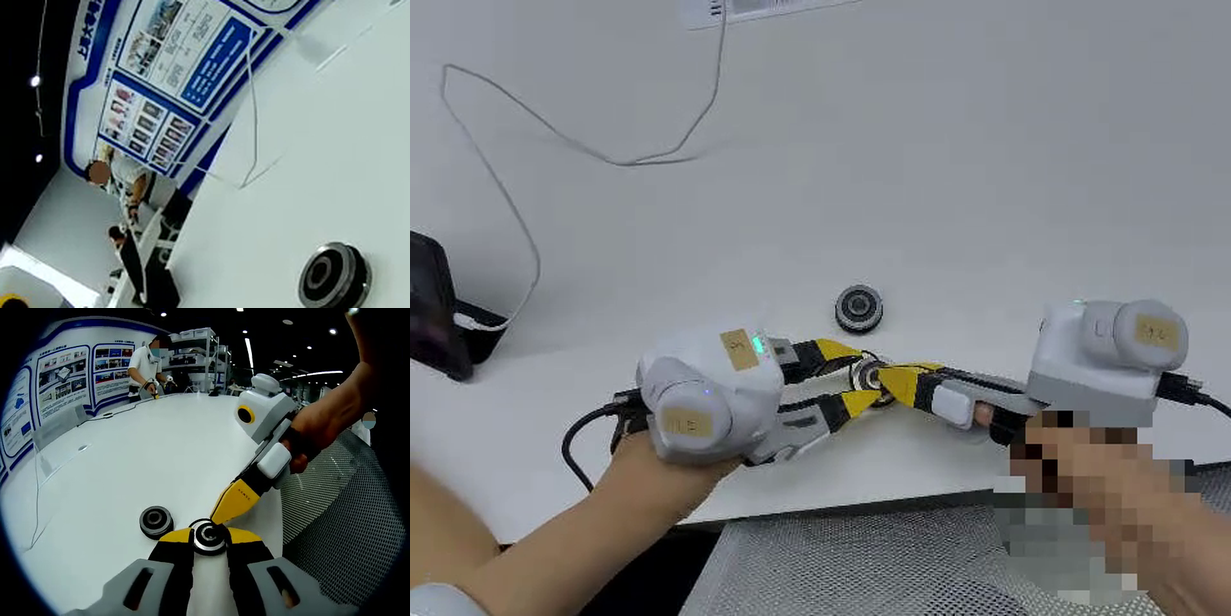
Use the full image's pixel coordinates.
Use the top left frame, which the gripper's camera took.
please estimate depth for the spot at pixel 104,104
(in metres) 3.43
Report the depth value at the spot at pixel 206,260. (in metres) 0.43
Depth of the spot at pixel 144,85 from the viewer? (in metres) 3.04
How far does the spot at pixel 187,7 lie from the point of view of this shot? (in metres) 2.30
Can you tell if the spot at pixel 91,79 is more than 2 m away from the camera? Yes
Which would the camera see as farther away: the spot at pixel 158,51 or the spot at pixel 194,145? spot at pixel 194,145
